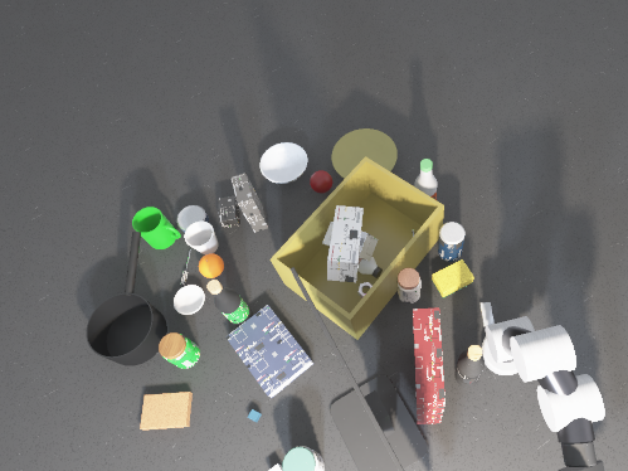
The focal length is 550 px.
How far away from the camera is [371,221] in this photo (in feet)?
5.15

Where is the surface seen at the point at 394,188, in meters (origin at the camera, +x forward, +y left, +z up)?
(1.470, -0.220, 0.129)

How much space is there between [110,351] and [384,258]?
77.0 cm

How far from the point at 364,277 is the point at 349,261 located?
0.21 m

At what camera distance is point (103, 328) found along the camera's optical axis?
60.54 inches

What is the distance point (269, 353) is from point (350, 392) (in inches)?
8.94

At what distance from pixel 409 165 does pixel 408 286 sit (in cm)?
45.2

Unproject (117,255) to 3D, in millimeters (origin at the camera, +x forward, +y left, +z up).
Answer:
(1669, 561, -56)

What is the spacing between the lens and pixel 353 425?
132.4 centimetres

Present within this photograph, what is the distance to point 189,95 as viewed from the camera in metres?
1.91

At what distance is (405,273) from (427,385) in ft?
1.19

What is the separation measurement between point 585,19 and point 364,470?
1614 mm

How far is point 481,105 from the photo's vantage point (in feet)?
5.55

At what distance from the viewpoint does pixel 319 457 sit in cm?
125.6

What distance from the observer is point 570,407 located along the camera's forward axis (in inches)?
38.06

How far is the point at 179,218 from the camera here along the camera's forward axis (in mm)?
1647

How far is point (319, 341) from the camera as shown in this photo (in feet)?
4.73

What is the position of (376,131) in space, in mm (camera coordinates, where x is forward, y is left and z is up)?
(1694, -198, 325)
